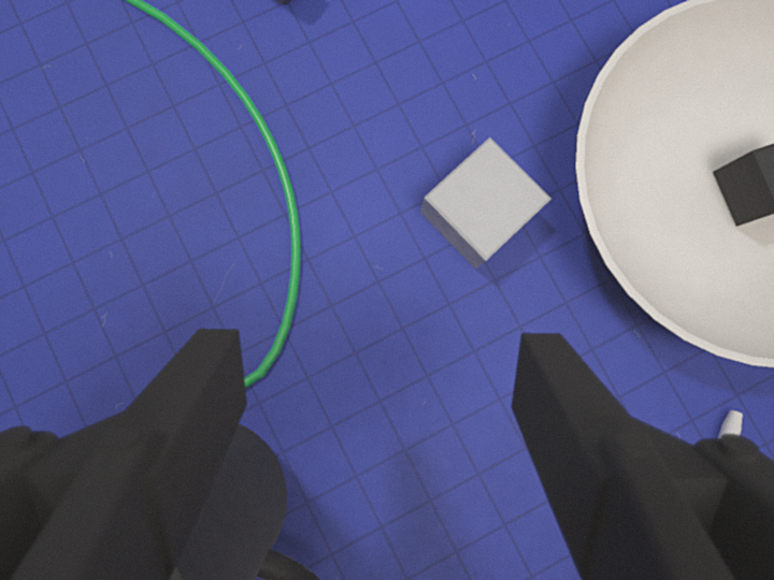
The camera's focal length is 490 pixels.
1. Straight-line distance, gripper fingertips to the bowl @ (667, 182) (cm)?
18.6 cm
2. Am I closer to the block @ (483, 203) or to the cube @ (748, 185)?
the block
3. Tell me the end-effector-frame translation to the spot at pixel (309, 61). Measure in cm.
left: 3.4 cm; up: 6.9 cm; forward: 16.4 cm
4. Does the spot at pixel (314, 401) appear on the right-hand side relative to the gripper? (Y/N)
N
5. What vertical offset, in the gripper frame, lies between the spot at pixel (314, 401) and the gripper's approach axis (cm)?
down: 6.9 cm
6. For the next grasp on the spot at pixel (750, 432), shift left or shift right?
right
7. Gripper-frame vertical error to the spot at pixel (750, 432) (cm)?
down: 8.2 cm
